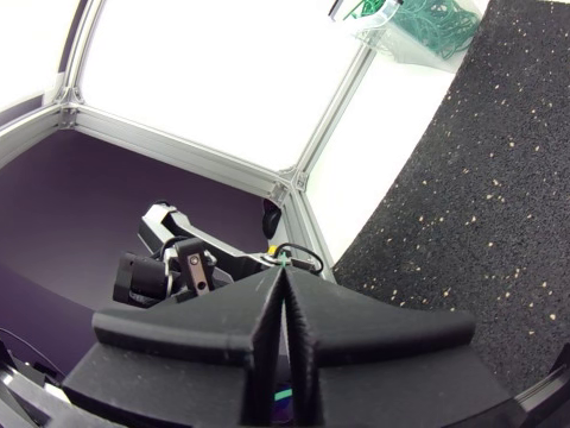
Question: What is the true 3D distance from the bin at <417, 25> to the point at <115, 164> in centimetres? Digits only.
Answer: 179.7

Question: From the camera's point of view, is the point at <384, 93> or the point at <474, 138> farther away?
Answer: point at <384, 93>

Question: Depth reading at the point at <154, 132> in centimetres? Digits only.
Answer: 64.9

